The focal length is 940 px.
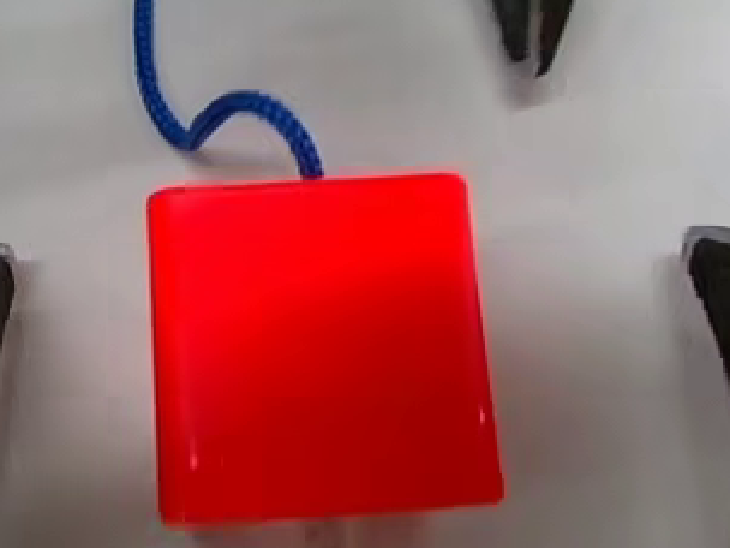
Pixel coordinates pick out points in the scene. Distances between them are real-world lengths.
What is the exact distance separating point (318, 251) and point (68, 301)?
0.114 feet

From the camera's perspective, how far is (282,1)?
0.12m

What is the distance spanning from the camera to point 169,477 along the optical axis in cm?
7.9

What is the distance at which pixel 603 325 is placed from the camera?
0.11 metres

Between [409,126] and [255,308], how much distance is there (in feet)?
0.13

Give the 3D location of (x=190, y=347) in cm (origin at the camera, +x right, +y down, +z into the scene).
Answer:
(-1.5, 0.6, 8.1)

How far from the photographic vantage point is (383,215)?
8.5cm

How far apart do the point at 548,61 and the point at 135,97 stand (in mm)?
49

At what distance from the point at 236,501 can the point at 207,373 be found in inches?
0.42

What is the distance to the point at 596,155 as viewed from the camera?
11.5cm

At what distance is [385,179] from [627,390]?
0.130ft

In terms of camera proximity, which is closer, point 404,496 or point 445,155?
point 404,496

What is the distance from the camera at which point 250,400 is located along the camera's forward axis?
0.08 metres

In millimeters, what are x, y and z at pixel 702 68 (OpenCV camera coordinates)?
(42, -26, 120)

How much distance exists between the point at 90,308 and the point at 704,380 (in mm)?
68

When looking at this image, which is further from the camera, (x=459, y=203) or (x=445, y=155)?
(x=445, y=155)

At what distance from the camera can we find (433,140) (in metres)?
0.11

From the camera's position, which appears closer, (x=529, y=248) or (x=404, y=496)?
(x=404, y=496)

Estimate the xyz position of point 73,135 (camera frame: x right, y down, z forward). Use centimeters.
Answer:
(-3.5, -1.6, 10.8)

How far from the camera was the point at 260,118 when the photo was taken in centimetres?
11.1

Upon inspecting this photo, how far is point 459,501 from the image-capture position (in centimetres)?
8.1
